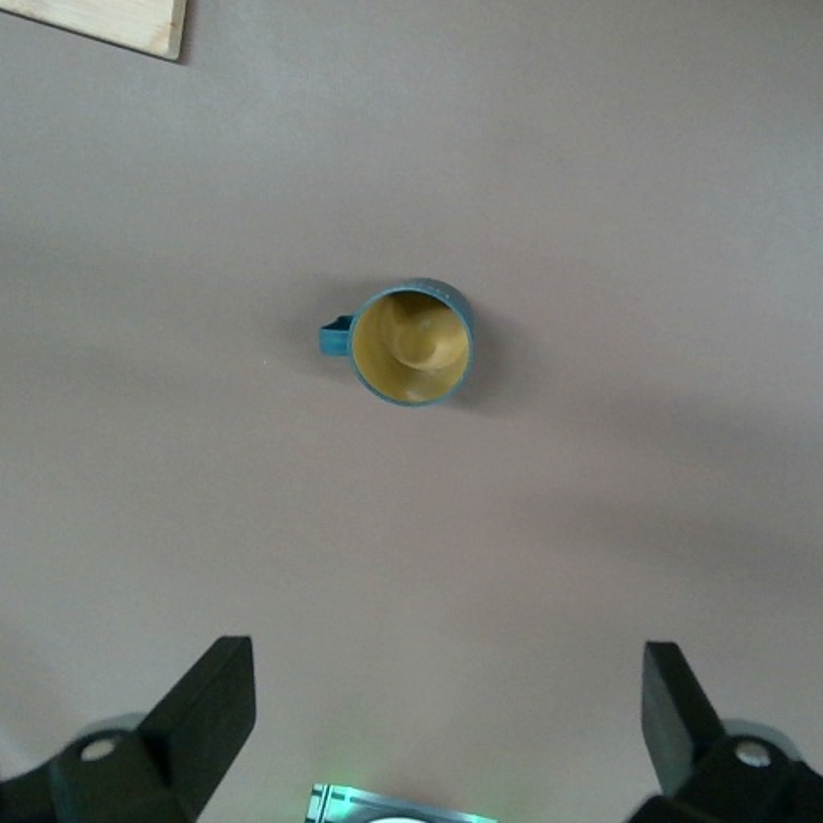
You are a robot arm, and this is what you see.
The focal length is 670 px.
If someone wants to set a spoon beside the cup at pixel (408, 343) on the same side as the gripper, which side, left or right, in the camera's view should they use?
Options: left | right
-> right
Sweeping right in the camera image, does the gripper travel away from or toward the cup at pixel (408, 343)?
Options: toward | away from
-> away from
